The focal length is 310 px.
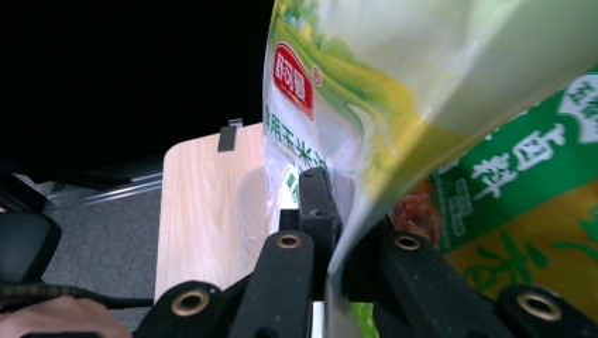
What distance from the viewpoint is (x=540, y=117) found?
0.485 ft

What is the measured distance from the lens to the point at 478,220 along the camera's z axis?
0.17 meters

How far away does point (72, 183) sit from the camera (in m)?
1.15

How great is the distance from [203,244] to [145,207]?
95.4 cm

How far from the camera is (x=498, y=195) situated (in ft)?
0.53

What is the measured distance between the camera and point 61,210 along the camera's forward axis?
3.864 feet

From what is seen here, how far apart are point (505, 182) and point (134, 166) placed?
53.61 inches

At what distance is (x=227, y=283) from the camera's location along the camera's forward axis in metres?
0.29

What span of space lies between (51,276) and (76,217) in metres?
0.23

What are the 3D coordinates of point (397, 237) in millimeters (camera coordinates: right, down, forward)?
(24, 17, 74)

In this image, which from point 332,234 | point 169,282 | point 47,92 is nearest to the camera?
point 332,234

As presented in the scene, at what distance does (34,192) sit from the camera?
1157 mm

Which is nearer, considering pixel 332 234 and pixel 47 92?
pixel 332 234

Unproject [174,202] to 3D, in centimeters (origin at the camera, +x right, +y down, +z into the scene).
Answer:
(-14.7, 3.9, 36.1)

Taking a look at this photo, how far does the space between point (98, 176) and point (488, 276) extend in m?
1.38

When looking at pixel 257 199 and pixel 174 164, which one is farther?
pixel 174 164

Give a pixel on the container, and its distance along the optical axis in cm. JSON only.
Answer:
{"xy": [250, 211], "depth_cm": 25.5}

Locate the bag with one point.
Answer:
(367, 106)

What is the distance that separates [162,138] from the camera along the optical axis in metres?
1.00
